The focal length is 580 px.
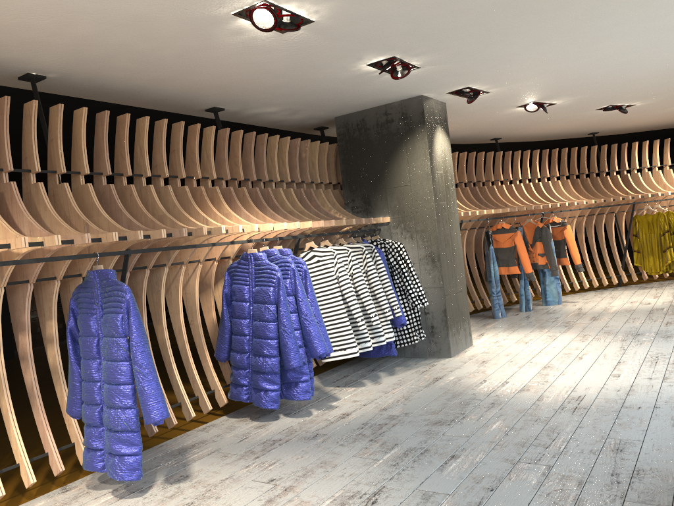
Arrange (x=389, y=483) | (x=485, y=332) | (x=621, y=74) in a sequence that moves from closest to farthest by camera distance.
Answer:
(x=389, y=483)
(x=621, y=74)
(x=485, y=332)

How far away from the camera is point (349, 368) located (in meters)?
6.16

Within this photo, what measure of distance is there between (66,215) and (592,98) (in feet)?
20.6

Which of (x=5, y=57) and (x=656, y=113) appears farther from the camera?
(x=656, y=113)

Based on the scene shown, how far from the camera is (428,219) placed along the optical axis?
20.3 feet

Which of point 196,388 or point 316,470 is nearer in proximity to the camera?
point 316,470

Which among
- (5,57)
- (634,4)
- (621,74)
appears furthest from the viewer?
(621,74)

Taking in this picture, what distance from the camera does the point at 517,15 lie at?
409 centimetres

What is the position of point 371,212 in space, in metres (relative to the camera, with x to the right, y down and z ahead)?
(0.39, -0.34, 6.55)

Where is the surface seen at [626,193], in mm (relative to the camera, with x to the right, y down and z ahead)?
(5018, -857, 10102)

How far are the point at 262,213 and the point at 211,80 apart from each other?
131cm

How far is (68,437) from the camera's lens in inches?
189

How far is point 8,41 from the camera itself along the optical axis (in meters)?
3.54

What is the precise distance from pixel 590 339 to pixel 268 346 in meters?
3.68

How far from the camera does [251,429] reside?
14.6ft

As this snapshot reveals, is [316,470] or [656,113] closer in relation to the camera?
[316,470]

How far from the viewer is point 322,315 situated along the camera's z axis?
529cm

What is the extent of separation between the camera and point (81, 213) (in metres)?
4.01

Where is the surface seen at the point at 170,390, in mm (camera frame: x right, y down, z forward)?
(-1758, 1552, 6150)

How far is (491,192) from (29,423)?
7179 mm

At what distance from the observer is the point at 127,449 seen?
336cm

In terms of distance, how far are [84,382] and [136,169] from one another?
6.15ft

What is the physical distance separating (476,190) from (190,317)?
5.62m
